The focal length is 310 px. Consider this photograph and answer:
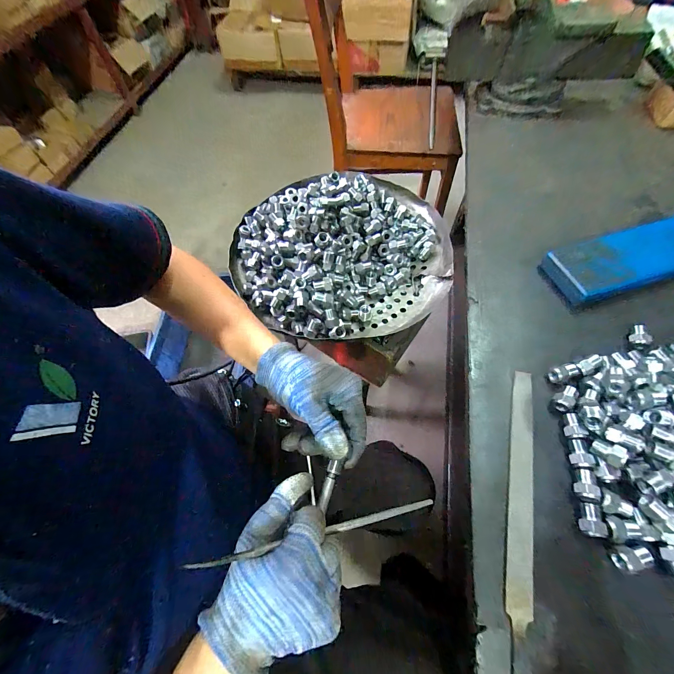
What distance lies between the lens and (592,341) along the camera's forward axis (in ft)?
1.375

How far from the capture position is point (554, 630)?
277 mm

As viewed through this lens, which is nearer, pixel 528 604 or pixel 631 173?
pixel 528 604

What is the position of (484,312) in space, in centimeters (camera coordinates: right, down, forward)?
(21.7, -3.6, 45.6)

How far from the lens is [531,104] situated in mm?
686

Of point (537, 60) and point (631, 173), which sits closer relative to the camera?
point (631, 173)

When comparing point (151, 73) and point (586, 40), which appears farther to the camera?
point (151, 73)

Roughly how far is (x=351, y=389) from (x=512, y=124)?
0.764 metres

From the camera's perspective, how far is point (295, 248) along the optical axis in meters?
0.503

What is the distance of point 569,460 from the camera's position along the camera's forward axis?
340 mm

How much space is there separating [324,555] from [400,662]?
23.5 centimetres

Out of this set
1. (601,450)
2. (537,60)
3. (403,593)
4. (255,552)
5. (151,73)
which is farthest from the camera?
(151,73)

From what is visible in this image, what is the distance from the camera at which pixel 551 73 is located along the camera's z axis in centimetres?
66.5

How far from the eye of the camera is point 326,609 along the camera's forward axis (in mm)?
208

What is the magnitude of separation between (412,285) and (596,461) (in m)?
0.342

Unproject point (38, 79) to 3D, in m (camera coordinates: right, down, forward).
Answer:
(-1.540, -1.331, 1.596)

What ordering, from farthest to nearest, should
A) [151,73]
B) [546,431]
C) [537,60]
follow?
[151,73] → [537,60] → [546,431]

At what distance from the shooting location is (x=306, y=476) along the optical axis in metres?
0.260

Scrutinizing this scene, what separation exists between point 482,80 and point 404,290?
0.624 meters

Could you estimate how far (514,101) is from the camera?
0.688m

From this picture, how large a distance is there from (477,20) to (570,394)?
2.497 ft

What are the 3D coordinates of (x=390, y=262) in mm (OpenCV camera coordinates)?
(95, -132, 544)

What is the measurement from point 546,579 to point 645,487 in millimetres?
139
